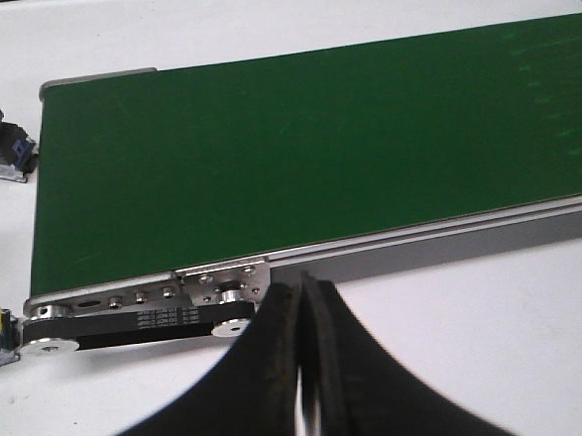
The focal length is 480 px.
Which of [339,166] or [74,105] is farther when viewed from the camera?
[74,105]

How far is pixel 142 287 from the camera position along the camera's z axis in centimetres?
26.8

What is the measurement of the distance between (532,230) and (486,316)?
0.219 feet

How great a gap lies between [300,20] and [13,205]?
29.9 cm

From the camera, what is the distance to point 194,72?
33.7 centimetres

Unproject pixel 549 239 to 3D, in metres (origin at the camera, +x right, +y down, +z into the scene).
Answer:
(0.187, 0.015, 0.352)

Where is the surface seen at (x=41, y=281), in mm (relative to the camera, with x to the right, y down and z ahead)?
(-134, 34, 266)

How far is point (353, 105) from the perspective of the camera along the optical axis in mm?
324

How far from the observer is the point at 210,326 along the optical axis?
284mm

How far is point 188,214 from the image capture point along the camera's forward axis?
286 mm

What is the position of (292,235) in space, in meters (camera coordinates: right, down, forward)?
(0.001, 0.010, 0.279)

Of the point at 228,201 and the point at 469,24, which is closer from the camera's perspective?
the point at 228,201

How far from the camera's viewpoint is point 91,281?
0.873 ft

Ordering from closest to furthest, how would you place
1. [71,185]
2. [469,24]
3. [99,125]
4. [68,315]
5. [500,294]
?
[68,315], [71,185], [99,125], [500,294], [469,24]

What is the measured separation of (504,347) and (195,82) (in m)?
0.271

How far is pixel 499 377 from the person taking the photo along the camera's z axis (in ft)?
1.023

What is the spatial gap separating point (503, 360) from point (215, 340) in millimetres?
187

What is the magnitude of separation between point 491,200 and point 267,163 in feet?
0.450

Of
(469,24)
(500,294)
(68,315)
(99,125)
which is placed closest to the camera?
(68,315)

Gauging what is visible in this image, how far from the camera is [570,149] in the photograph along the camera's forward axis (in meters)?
0.308

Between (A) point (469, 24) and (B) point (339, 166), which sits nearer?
(B) point (339, 166)

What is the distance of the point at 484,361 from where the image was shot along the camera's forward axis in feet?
1.038

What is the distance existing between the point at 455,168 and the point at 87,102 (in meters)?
0.243
